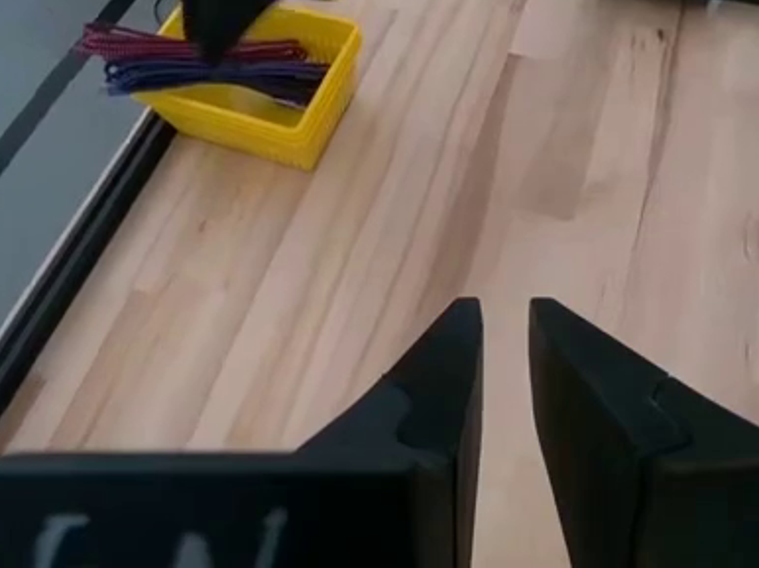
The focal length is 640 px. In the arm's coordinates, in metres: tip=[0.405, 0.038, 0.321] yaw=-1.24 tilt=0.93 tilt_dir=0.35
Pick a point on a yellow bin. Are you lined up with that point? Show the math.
Yellow bin: at (223, 114)
Spot straight below the gripper: (485, 549)
Error right in the picture ≈ -0.184 m
Error up in the picture ≈ 0.275 m
Picture right, in the arm's axes = (cos(yaw), sin(yaw)) = (cos(-1.24), sin(-1.24)) = (0.325, -0.946)
Picture up, in the arm's axes = (-sin(yaw), cos(yaw)) = (0.946, 0.325)
Move = error right × picture right + error up × picture up = -0.184 × (0.325, -0.946) + 0.275 × (0.946, 0.325) = (0.200, 0.263) m
Target = tip + move = (0.405, 0.038) + (0.200, 0.263) = (0.605, 0.301) m
Length of the move = √(0.200² + 0.263²) = 0.330 m
Lined up (within 0.02 m)? 0.330 ≥ 0.02, so no
